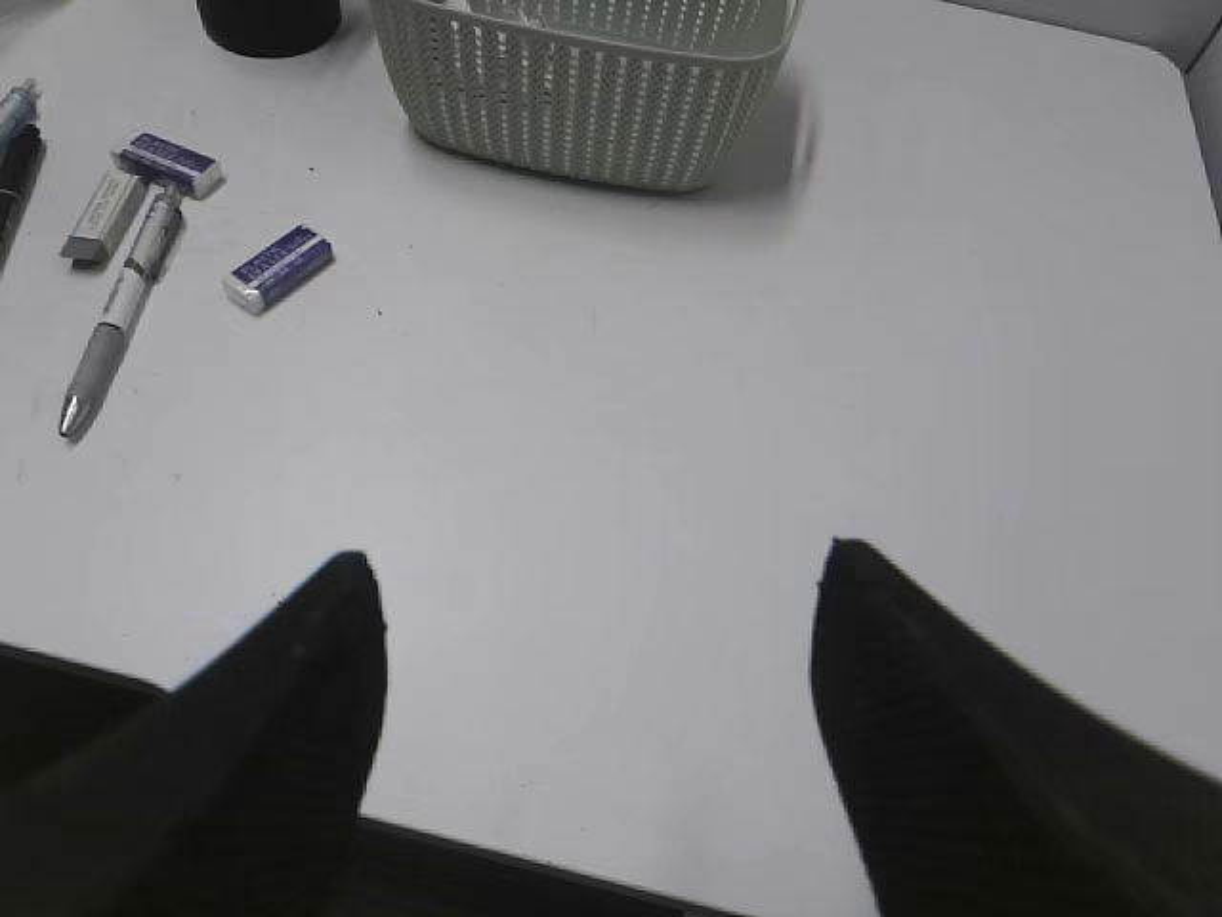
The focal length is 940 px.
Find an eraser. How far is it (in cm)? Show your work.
Position in the image: (298, 253)
Endpoints: (234, 301), (323, 238)
Apparent size = sqrt((323 - 234)^2 + (301 - 238)^2) = 109 px
Real size ≈ 5.0 cm
Distance from the camera = focal length * real size / apparent size = 940 * 5.0 / 109 = 43.1 cm
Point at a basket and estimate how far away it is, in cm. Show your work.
Position in the image: (634, 94)
Endpoints: (398, 95), (760, 95)
Apparent size = 760 - 398 = 362 px
Real size ≈ 18.1 cm
Distance from the camera = focal length * real size / apparent size = 940 * 18.1 / 362 = 47.0 cm
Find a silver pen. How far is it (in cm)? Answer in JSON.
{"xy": [142, 268], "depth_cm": 42.3}
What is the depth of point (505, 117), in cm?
46.3
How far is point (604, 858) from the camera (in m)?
0.313
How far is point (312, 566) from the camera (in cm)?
36.0
